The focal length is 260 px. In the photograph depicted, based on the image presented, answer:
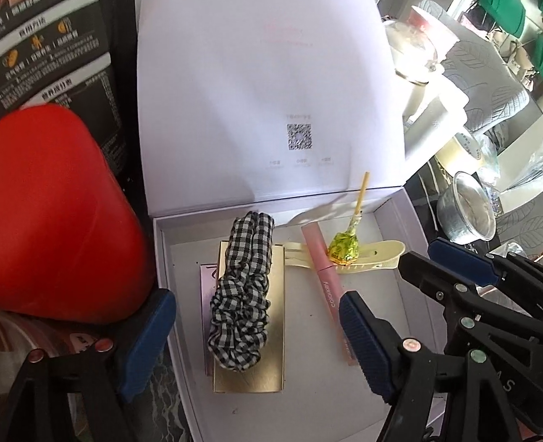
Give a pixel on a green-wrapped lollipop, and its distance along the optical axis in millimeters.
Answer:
(343, 250), 198 millimeters

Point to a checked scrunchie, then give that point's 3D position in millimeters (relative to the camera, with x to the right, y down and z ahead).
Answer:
[244, 296], at (-14, 40, 133)

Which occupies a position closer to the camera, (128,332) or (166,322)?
(128,332)

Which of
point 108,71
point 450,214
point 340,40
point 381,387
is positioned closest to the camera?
point 381,387

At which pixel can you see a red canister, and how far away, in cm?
(38, 216), 6.3 cm

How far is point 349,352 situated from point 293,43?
10.22 inches

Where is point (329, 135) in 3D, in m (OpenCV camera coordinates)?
(0.045, -0.066, 0.188)

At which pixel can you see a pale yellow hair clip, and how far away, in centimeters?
(374,256), 20.4 centimeters

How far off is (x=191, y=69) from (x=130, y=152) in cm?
10.1

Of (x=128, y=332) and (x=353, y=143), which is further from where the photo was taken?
(x=353, y=143)

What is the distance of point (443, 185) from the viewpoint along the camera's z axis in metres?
0.334

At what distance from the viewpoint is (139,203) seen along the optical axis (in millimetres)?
224

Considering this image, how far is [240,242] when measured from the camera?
148 millimetres

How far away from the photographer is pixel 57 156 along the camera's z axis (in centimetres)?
7.2

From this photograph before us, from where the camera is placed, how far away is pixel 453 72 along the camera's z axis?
441 mm

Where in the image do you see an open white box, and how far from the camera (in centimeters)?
(189,359), 17.6 centimeters

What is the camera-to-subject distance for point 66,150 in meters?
0.075

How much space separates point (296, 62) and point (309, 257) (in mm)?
161

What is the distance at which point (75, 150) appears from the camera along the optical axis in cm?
7.8

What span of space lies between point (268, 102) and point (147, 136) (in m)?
0.087

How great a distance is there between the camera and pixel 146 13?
0.129 metres

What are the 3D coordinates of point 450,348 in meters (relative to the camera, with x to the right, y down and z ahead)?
(0.074, 0.051, 0.077)

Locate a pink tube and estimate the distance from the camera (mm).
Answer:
[328,279], 208 mm
